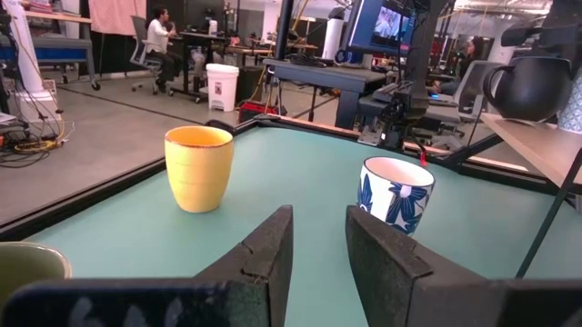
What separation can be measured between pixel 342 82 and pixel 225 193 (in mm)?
834

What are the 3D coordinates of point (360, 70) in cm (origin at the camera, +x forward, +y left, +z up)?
(135.9, -31.0, 44.5)

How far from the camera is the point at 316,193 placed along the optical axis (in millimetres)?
504

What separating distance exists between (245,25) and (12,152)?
3.775 m

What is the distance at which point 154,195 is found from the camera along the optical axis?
1.425 feet

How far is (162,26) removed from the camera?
3.725 m

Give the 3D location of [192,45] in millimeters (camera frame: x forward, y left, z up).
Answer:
(3956, 1368, 1632)

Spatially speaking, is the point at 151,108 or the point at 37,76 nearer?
the point at 37,76

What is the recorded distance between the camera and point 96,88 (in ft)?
12.843

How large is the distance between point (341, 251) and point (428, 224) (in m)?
0.174

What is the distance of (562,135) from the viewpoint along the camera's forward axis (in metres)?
0.494

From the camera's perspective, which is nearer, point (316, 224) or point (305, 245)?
point (305, 245)

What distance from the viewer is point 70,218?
36.5 cm

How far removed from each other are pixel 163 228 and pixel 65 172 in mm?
2110

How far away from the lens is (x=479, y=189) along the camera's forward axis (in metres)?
0.613

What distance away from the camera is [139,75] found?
4883 millimetres

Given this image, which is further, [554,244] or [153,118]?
[153,118]
